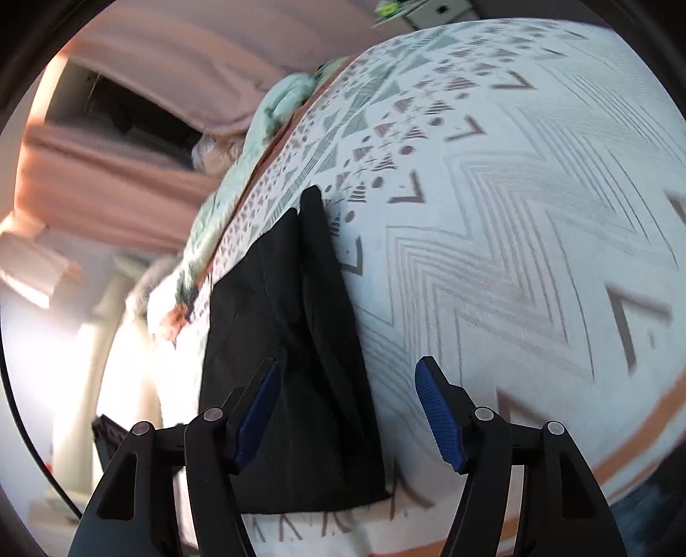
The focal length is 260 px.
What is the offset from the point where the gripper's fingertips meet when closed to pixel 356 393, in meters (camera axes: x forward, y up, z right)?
(0.050, -0.034, 0.006)

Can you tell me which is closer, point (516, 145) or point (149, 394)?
point (516, 145)

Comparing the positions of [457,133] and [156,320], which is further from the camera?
[156,320]

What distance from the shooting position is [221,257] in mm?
803

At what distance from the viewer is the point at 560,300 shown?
107 millimetres

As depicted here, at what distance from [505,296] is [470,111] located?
20.0 centimetres

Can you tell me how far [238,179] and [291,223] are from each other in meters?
0.998

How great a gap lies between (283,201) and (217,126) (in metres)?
1.151

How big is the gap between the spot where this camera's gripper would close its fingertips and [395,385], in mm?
59

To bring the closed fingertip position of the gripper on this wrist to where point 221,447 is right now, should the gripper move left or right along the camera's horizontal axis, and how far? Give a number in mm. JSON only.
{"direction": "left", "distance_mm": 38}

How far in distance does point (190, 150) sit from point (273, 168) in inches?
52.13

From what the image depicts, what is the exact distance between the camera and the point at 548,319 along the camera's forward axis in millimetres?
110

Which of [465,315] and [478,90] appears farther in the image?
[478,90]

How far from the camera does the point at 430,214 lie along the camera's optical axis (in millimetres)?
202

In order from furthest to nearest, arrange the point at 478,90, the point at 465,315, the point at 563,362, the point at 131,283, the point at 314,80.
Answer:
1. the point at 131,283
2. the point at 314,80
3. the point at 478,90
4. the point at 465,315
5. the point at 563,362

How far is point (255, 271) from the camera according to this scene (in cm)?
32.9

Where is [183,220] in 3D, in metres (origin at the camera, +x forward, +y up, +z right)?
(1.509, 0.509, -1.118)

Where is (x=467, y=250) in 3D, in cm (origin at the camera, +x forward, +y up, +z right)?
(16.7, 3.0, 8.3)

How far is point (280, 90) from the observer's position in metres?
0.910

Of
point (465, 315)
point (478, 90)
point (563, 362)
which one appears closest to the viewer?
point (563, 362)

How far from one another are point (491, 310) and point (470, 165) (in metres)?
0.127

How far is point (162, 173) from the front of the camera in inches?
48.15

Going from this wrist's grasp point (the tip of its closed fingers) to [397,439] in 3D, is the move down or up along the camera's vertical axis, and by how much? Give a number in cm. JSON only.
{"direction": "down", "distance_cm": 5.8}

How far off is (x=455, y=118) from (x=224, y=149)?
149.4 centimetres

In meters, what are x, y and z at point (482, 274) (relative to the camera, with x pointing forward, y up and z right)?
(0.154, 0.013, 0.087)

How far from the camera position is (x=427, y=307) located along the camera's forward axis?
17.5 cm

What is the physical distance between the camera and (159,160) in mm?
1174
